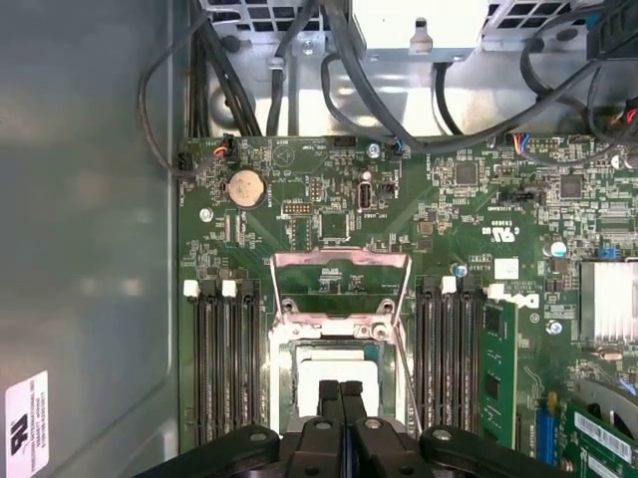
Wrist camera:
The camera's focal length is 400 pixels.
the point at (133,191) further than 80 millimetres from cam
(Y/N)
Y
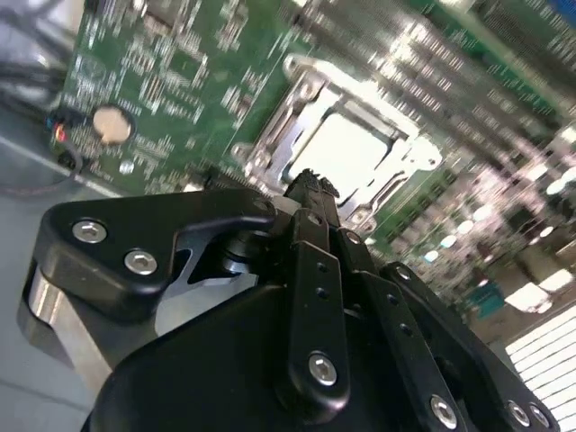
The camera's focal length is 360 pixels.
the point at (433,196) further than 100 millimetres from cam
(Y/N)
Y
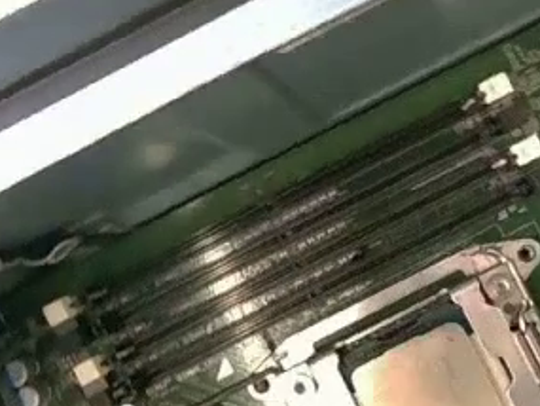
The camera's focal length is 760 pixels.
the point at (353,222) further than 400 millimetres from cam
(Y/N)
N
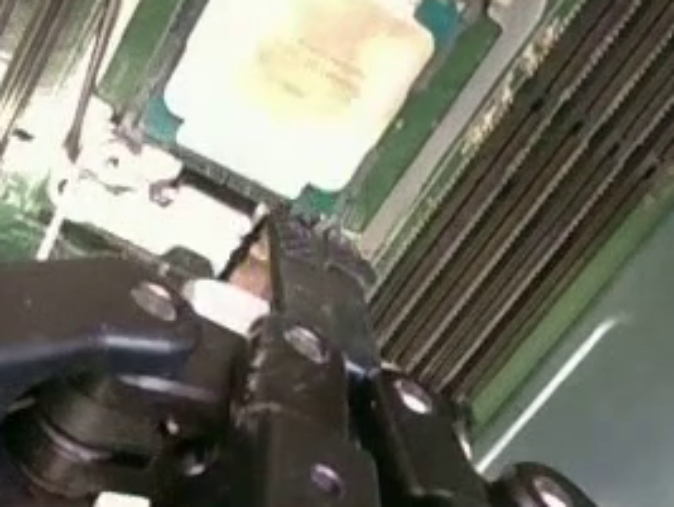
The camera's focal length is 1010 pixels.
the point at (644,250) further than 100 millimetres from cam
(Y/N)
Y
